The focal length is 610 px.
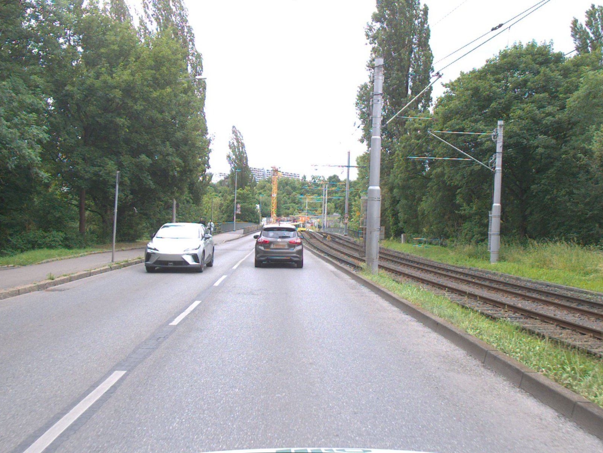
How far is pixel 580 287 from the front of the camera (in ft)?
70.6

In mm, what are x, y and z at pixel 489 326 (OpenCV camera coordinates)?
(2766, 1395, 8992)

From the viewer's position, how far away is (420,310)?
10.3 metres

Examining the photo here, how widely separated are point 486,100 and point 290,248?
70.0 ft

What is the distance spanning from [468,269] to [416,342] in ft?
75.4

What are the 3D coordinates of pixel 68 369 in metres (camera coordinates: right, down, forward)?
(-2.46, 1.44, 6.41)

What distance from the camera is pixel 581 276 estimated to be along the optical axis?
23337 millimetres

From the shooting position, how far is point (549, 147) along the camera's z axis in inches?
1280

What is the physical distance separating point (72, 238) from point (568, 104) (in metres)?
26.3

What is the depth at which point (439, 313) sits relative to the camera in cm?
1002

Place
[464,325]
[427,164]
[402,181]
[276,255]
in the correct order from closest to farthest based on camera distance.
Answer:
[464,325] < [276,255] < [427,164] < [402,181]

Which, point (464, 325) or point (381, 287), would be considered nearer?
point (464, 325)

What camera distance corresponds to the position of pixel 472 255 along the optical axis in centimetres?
3580

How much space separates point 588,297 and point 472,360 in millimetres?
14624

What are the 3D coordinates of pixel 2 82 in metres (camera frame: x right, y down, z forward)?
(-11.90, -5.43, 23.95)

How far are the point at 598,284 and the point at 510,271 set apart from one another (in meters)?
5.89

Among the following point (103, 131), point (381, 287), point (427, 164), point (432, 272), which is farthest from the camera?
point (427, 164)

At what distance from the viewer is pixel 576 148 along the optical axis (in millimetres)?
33545

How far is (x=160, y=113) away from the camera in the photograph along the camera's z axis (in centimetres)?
2952

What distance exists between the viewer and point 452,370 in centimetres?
665

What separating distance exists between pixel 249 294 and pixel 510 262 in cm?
1886

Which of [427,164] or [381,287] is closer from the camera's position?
[381,287]

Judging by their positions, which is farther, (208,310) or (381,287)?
(381,287)
